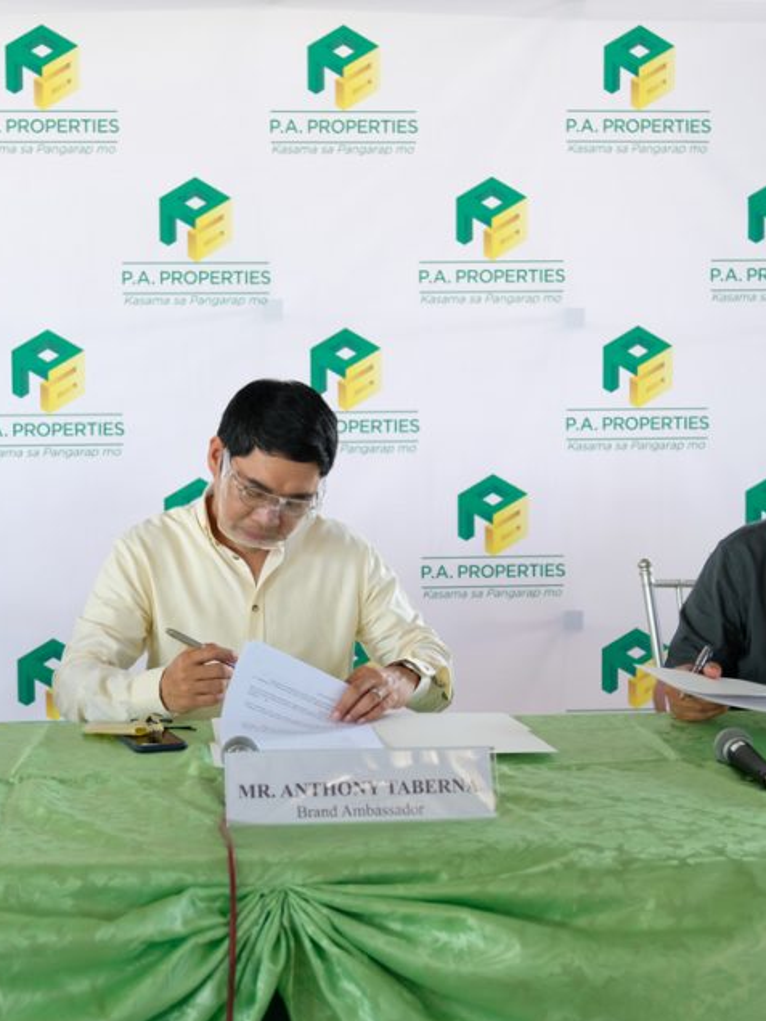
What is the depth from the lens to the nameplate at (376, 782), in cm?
143.9
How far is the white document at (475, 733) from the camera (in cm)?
189.3
